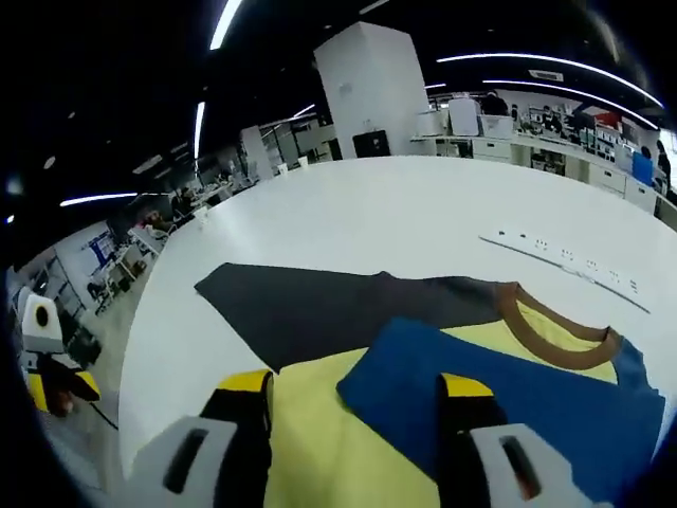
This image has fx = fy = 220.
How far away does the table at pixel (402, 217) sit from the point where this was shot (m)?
approx. 0.359 meters

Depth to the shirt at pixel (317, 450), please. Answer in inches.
approx. 4.1 inches

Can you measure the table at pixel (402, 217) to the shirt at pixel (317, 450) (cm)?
approx. 34.1 centimeters

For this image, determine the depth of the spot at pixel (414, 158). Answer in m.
approx. 0.862 meters

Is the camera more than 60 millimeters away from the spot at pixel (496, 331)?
yes

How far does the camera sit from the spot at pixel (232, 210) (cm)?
approx. 85.6 centimeters

